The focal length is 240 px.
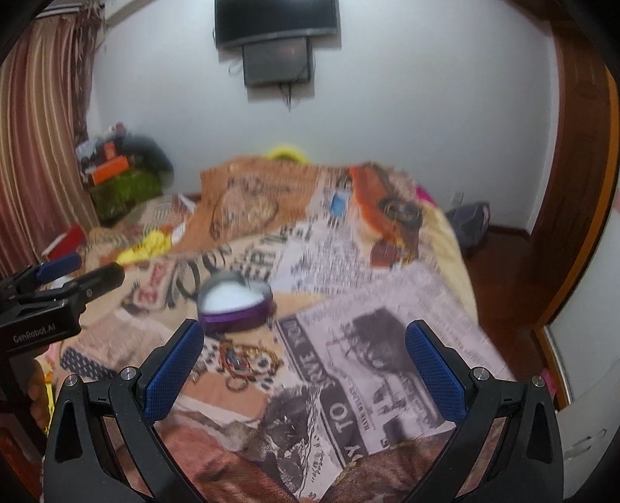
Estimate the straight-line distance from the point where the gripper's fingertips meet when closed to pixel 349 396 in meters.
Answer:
0.11

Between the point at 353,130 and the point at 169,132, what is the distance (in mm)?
1300

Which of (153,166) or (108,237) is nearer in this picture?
(108,237)

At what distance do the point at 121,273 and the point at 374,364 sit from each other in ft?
0.83

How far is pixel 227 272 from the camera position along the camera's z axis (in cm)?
34.3

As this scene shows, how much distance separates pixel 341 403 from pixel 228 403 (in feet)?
0.34

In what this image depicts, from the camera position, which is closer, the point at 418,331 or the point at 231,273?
the point at 418,331

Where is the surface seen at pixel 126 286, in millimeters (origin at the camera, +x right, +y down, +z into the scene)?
(-336, 60, 367)

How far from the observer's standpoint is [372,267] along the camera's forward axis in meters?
0.37

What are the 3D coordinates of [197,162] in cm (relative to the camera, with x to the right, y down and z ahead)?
(-75.7, -67.9, 153.3)

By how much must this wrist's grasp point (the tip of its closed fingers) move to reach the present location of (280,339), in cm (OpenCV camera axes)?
(-2.7, 6.3, 14.1)

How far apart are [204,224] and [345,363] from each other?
0.60 metres

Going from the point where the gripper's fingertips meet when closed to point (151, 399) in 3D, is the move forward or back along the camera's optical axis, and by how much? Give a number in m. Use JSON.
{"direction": "back", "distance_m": 0.071}

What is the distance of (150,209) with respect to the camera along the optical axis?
1.04 metres

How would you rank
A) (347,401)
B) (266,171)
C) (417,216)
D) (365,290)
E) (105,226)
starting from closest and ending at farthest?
(347,401) < (365,290) < (417,216) < (266,171) < (105,226)

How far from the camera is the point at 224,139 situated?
56.13 inches

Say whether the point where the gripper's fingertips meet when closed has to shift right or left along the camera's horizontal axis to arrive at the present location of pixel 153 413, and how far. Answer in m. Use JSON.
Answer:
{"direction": "left", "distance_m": 0.052}

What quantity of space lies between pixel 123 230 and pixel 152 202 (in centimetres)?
22.6

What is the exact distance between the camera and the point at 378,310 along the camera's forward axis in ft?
0.97

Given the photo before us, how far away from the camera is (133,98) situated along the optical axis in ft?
3.99

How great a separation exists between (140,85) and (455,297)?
2.17m

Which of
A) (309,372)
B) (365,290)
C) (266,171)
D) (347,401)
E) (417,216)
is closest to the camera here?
(347,401)

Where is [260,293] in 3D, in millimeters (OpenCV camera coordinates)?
(-55, 50, 313)

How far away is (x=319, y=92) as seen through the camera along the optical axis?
1181mm

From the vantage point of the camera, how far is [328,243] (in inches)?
16.83

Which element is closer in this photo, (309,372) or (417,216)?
(309,372)

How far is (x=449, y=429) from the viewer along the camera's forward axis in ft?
0.48
